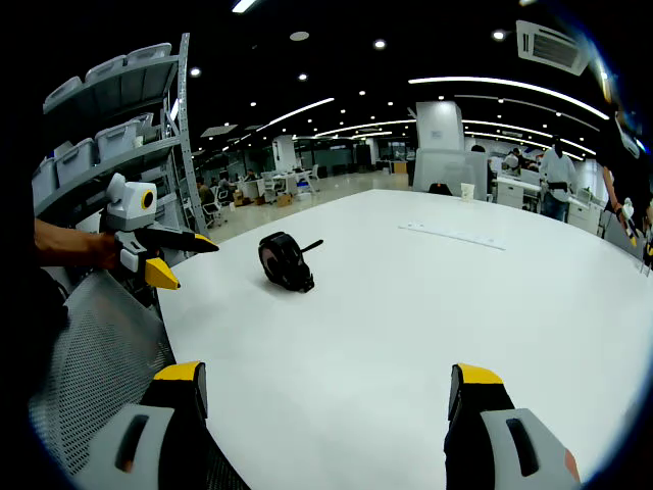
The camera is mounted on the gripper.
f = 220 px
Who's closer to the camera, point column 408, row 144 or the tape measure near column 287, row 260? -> The tape measure near column 287, row 260, by the look of it.
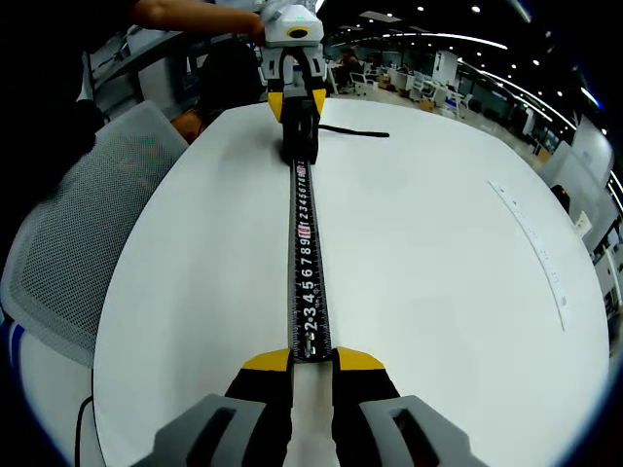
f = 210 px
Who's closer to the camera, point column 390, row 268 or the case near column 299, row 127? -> Point column 390, row 268, by the look of it.
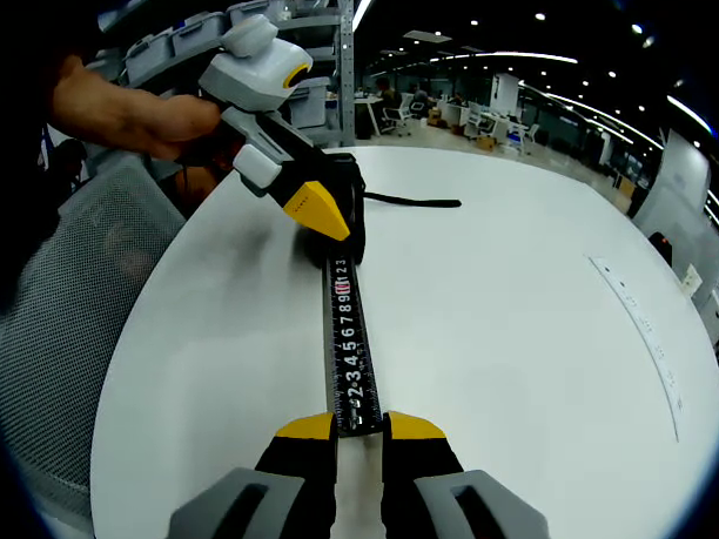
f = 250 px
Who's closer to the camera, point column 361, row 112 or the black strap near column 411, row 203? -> The black strap near column 411, row 203, by the look of it.
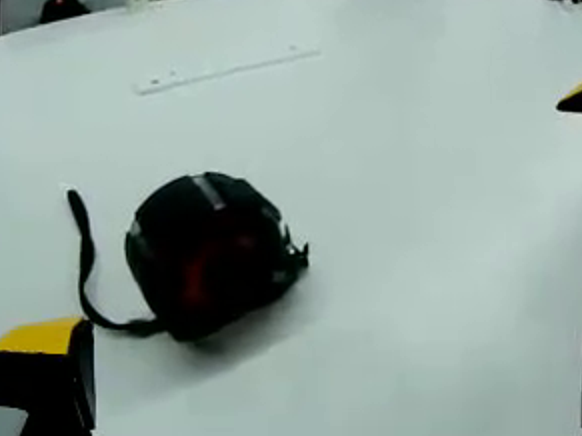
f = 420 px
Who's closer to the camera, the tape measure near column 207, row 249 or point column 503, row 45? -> The tape measure near column 207, row 249, by the look of it.
